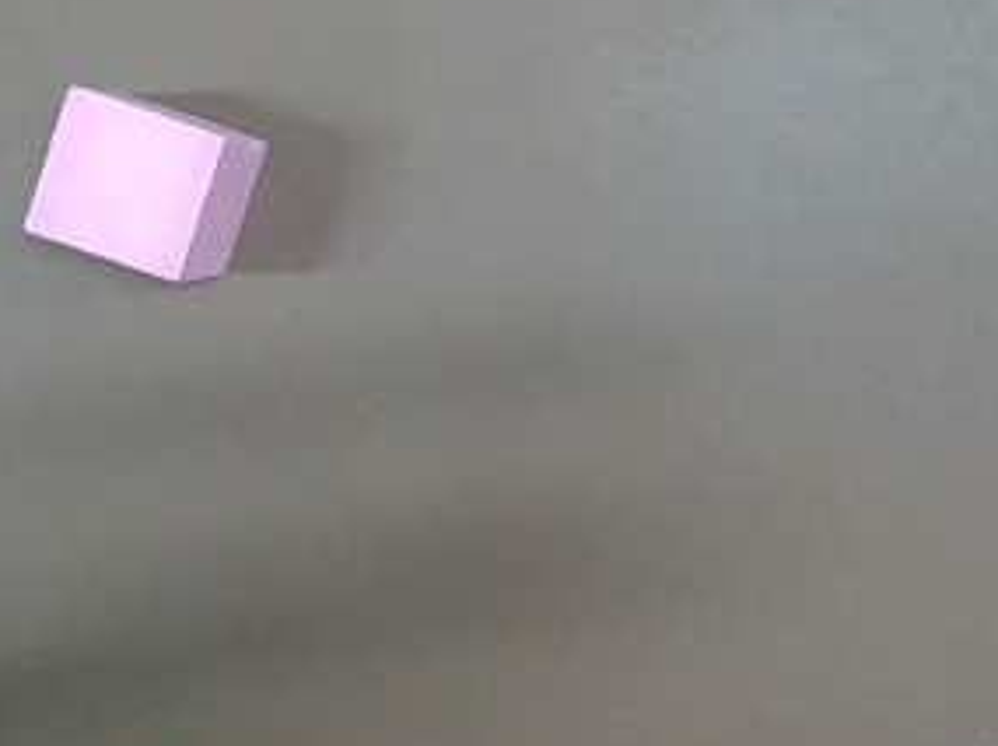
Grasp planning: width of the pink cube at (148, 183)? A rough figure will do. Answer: 76mm.
